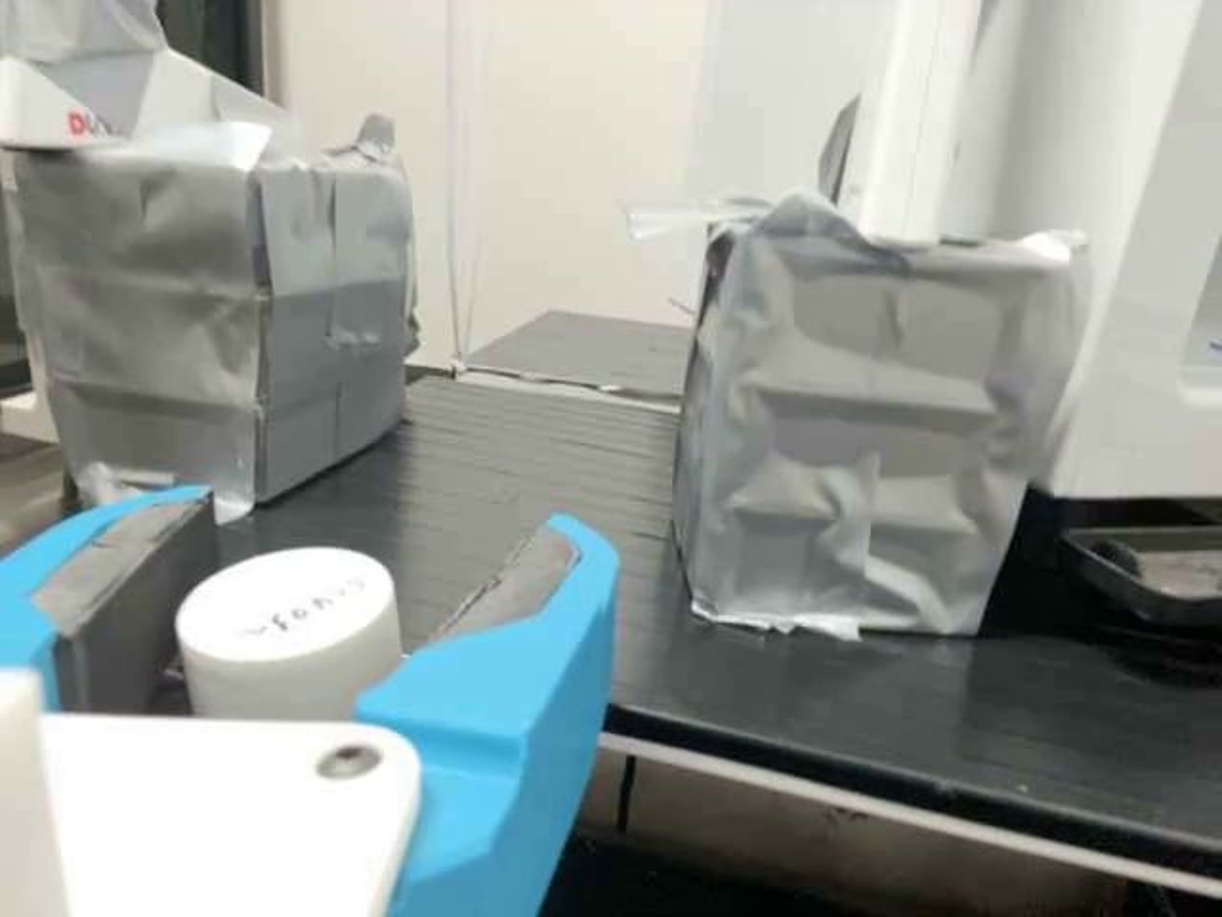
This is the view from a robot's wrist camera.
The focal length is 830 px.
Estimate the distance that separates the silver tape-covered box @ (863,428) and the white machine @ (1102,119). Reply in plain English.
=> It's about 111 millimeters.
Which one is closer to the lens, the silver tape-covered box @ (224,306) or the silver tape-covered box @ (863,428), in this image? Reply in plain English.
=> The silver tape-covered box @ (863,428), I think.
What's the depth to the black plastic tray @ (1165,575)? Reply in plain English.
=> Approximately 245 millimeters.
